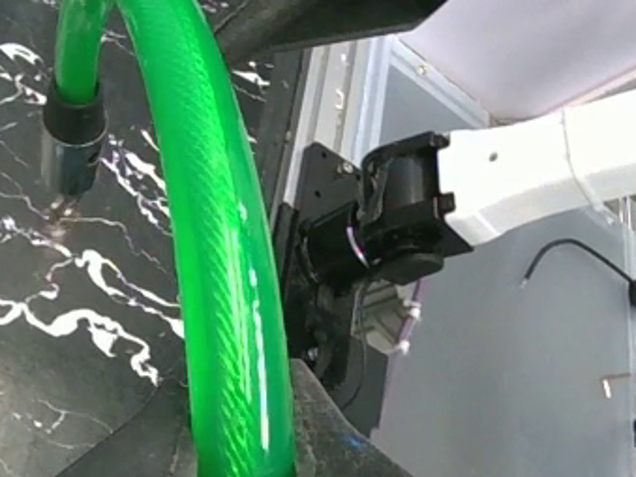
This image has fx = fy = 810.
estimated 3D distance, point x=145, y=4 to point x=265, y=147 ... 54.5cm
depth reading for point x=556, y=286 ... 88.7cm
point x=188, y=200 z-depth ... 10.0cm
